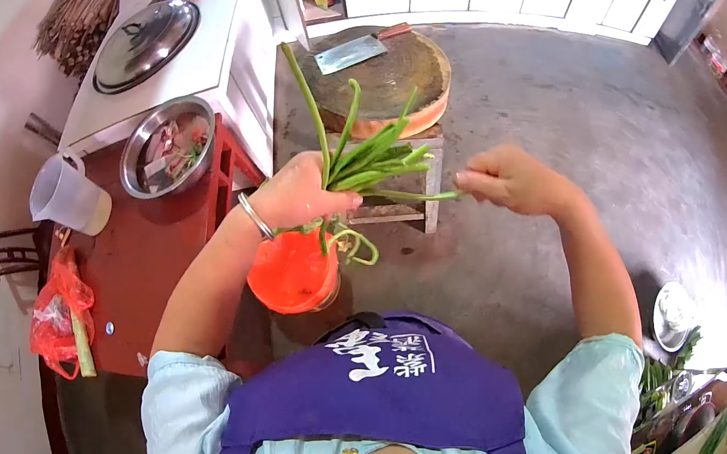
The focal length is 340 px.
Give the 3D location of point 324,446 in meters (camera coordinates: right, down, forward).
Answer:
(-0.029, 0.163, 0.209)

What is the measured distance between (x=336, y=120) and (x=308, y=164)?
54.1 cm

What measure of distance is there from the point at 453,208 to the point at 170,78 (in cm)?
121.6

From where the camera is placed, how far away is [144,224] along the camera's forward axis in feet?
2.790

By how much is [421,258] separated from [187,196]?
3.112ft

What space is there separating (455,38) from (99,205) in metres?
2.127

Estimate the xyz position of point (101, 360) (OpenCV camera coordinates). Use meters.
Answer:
(-0.863, 0.435, 0.784)

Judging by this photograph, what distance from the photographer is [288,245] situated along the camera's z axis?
3.833ft

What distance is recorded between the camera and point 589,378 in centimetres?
24.5

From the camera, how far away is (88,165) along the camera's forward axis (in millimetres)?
978

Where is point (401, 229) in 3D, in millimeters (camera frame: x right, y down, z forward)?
(167, 12, 1480)

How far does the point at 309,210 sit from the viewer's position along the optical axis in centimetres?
33.0

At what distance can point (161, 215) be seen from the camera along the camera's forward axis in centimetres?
85.5

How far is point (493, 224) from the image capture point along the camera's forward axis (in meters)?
1.497

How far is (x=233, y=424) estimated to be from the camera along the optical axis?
8.98 inches

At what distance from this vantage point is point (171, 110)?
2.873ft

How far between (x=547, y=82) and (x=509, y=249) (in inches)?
45.54
